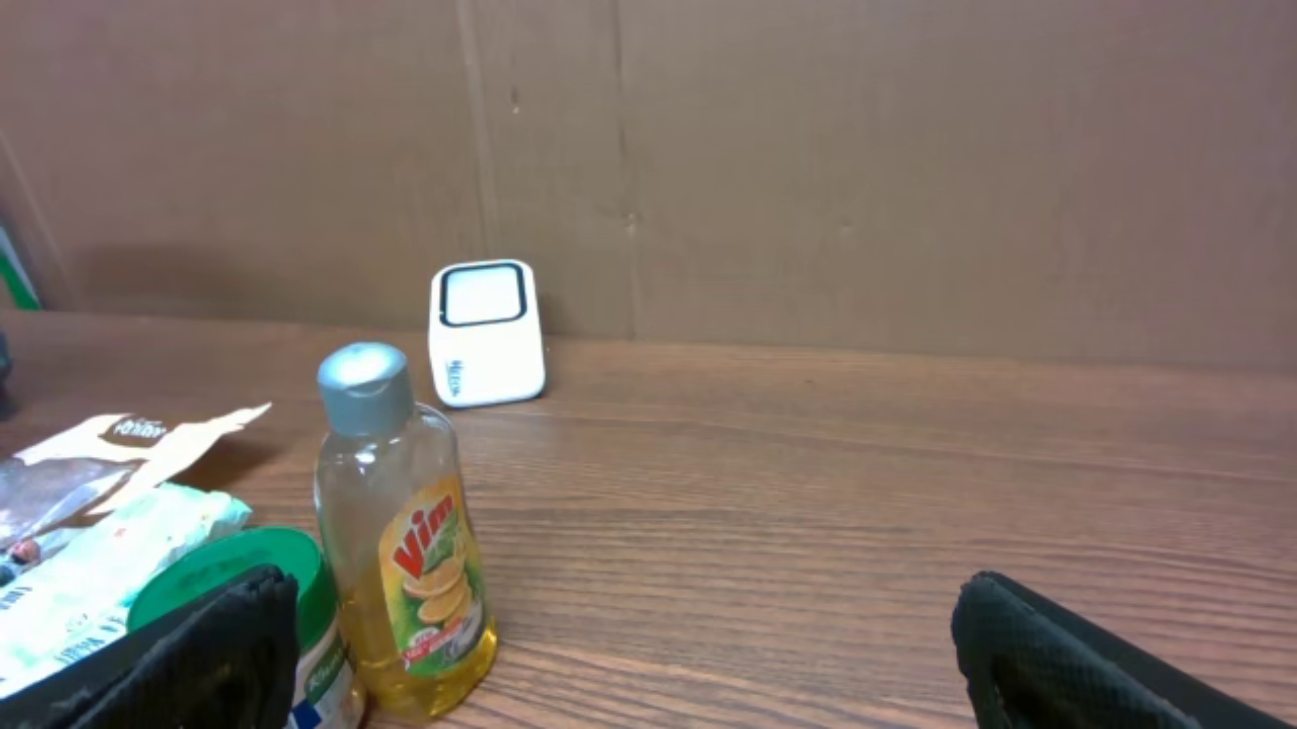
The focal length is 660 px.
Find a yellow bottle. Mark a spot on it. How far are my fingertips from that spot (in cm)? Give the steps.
Where the fingertips would meet: at (641, 603), depth: about 9.5 cm
Yellow bottle: at (398, 537), depth: about 24.8 cm
Ahead = object depth - fingertip depth = 24.8 - 9.5 = 15.3 cm
Right of the fingertips: about -9.2 cm
Down from the fingertips: about 3.2 cm
Straight-line distance = sqrt(ahead^2 + right^2 + down^2) = sqrt(15.3^2 + (-9.2)^2 + 3.2^2) = 18.1 cm
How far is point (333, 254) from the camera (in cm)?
71.3
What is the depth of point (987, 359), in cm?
57.5
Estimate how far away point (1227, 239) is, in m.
0.49
